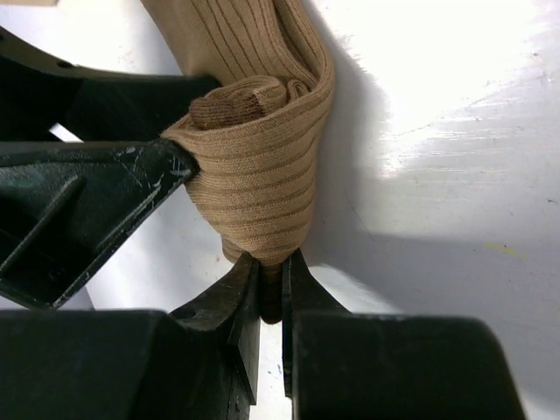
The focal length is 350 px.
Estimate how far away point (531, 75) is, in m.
0.08
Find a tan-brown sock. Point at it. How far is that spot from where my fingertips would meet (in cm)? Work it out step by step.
Where the fingertips would meet: at (274, 251), depth: about 14.9 cm
Tan-brown sock: at (261, 47), depth: about 12.0 cm
Forward = object depth - fingertip depth = 12.0 - 14.9 = -2.9 cm
Right of the fingertips: about -0.4 cm
Down from the fingertips: about -7.5 cm
Total distance = sqrt(forward^2 + right^2 + down^2) = sqrt((-2.9)^2 + (-0.4)^2 + (-7.5)^2) = 8.1 cm
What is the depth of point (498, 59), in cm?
8.1
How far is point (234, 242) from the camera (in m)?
0.12
